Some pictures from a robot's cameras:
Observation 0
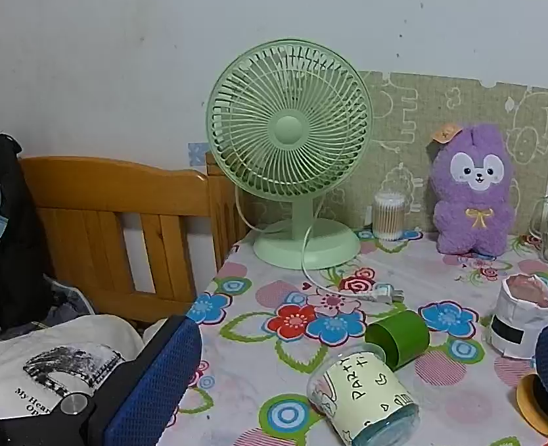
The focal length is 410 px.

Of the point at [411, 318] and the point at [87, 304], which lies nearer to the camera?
The point at [411, 318].

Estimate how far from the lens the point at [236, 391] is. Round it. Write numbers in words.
Thirty-seven centimetres.

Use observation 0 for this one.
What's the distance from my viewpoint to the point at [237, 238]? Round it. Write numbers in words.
Seventy-seven centimetres.

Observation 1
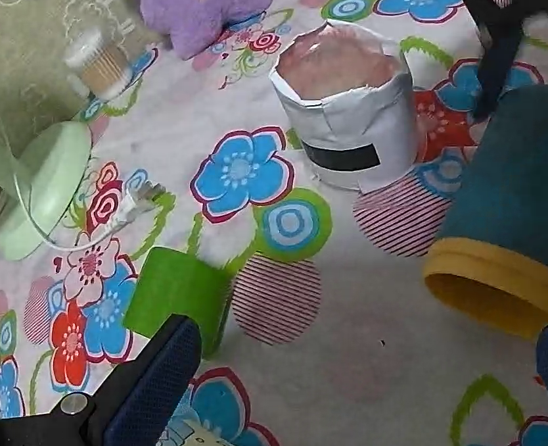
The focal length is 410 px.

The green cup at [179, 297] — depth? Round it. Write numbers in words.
Twenty centimetres.

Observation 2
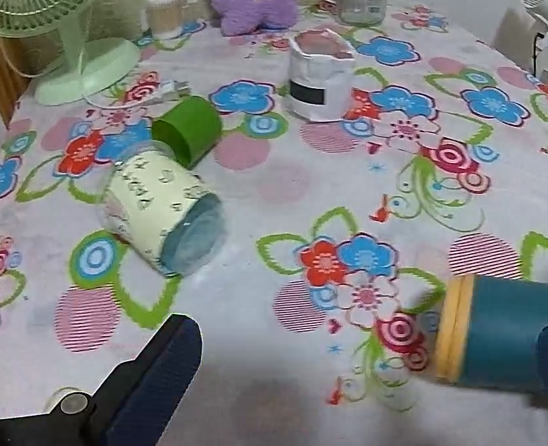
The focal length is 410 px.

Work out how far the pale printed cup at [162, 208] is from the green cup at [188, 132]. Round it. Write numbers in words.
Eleven centimetres.

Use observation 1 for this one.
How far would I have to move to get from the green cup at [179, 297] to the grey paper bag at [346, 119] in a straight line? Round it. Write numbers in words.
Twelve centimetres.

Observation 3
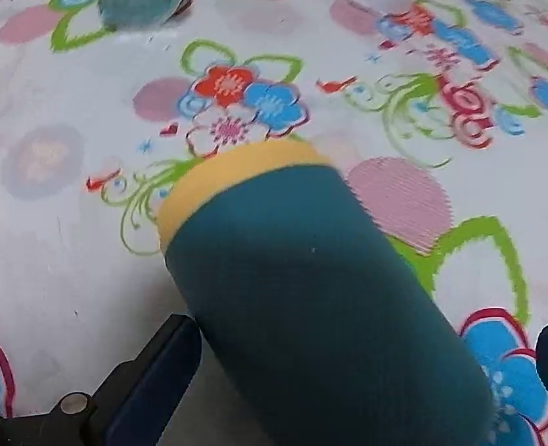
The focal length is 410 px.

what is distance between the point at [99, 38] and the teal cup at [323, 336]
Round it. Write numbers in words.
Twenty-five centimetres.

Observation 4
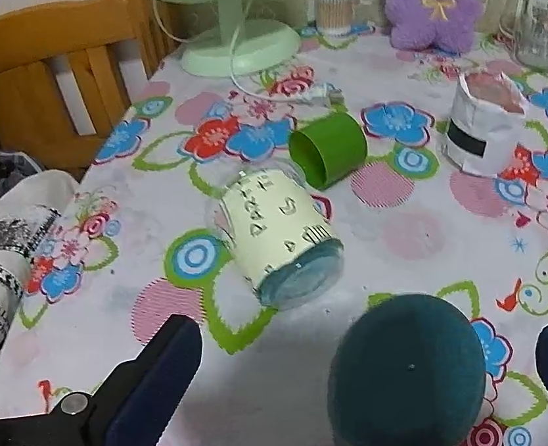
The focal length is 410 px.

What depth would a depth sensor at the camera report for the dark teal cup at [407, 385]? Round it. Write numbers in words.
Eleven centimetres.

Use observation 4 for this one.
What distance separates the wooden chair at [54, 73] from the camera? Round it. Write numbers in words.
Seventy centimetres.

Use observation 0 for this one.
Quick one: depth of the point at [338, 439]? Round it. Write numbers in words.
Thirty-one centimetres.

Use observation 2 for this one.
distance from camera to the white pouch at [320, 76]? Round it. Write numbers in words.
Thirty-five centimetres.

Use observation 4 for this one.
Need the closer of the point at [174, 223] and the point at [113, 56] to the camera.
The point at [174, 223].

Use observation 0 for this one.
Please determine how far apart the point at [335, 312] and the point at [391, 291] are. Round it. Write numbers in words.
Eight centimetres.

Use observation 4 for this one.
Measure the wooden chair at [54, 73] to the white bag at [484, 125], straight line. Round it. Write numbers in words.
Seventy-eight centimetres.

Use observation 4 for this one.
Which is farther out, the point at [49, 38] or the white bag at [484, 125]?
The point at [49, 38].

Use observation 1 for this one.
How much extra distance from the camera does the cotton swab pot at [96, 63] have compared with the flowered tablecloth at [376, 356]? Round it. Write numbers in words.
Twenty-two centimetres.

